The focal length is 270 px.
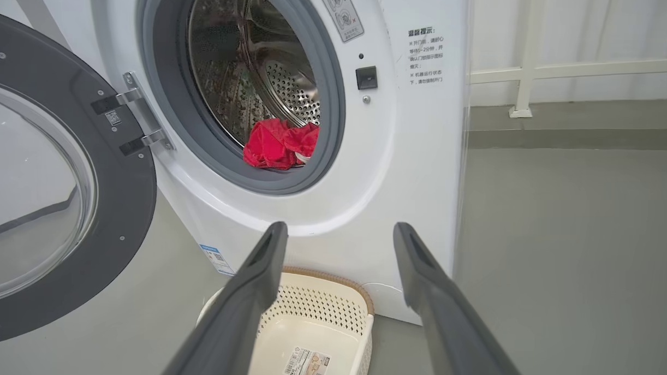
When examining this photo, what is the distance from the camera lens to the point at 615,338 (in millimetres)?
406

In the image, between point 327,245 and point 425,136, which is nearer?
point 425,136

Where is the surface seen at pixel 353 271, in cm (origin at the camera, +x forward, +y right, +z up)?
(46.4, 3.4, -14.6)

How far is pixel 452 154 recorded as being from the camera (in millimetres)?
280

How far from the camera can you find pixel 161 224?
1016 millimetres

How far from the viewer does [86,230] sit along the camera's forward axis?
40.8 cm

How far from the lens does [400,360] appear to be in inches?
18.10

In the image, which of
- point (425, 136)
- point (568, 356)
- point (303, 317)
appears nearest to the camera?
point (425, 136)

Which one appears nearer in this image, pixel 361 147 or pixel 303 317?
pixel 361 147

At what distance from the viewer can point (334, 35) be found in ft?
0.894

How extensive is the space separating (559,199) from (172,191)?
92.3 centimetres

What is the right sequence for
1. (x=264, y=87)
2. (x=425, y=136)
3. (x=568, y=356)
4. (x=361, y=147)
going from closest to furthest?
(x=425, y=136)
(x=361, y=147)
(x=568, y=356)
(x=264, y=87)

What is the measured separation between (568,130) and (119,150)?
1.149 meters

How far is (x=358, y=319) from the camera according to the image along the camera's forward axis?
47.6cm

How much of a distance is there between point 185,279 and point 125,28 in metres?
0.620

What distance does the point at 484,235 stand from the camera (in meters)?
0.638

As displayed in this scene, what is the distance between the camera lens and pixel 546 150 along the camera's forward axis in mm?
843

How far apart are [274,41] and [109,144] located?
396mm

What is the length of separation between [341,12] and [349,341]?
513 millimetres

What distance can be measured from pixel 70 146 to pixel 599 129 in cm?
125.7

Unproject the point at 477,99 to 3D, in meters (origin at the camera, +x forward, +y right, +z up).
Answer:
(1.014, 0.549, 0.336)

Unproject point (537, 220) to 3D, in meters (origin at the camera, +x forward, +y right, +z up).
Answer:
(0.637, 0.488, -0.079)

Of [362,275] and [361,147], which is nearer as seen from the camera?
[361,147]
